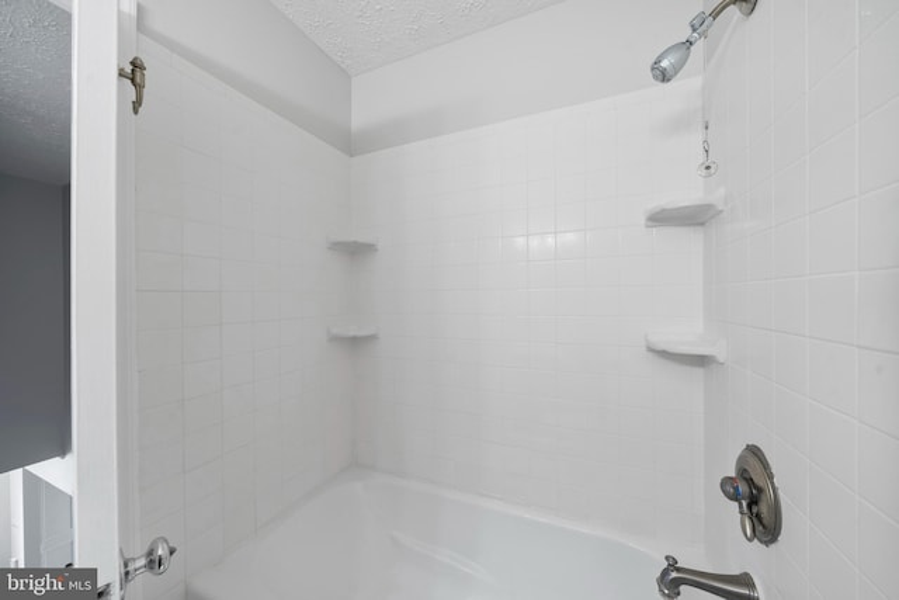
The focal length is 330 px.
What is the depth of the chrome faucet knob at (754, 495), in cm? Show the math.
Edge pixels: (736, 458), (777, 541)
Actual span ~ 18.0 cm
Span in pixels = sqrt((777 - 736)**2 + (541 - 458)**2) = 93 px
Distance from the camera = focal length * actual span / span in pixels = 330 * 18.0 / 93 = 63.9 cm
